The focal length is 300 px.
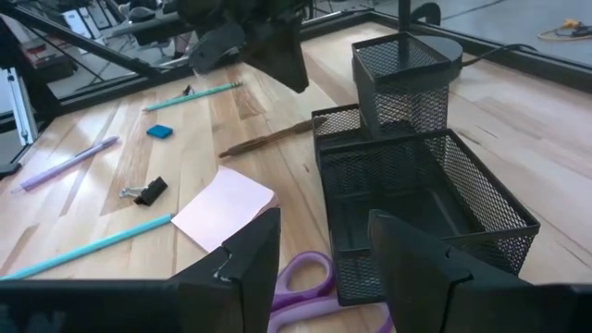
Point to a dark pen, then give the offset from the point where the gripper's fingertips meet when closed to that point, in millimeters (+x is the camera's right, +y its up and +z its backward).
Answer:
[269, 139], offset (-45, 56, -266)

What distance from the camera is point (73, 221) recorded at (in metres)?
0.326

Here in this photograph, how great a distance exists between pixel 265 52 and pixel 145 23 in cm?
92.3

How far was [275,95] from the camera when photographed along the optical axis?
1.561 ft

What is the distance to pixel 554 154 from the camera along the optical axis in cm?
26.0

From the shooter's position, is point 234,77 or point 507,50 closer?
point 507,50

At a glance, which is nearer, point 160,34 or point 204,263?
point 204,263

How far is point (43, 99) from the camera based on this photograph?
0.591 m

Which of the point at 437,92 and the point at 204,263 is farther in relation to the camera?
the point at 437,92

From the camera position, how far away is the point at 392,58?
26.6cm

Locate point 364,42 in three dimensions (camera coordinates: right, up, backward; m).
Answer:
(0.065, 0.122, -0.287)

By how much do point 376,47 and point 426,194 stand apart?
144 millimetres

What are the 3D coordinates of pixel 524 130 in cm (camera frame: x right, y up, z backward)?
(22.4, 3.7, -29.1)

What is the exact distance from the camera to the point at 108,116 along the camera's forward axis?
0.563m

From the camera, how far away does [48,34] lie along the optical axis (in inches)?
21.69

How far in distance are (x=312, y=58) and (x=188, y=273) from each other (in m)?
0.570

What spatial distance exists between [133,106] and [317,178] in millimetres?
450

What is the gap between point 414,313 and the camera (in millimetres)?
74
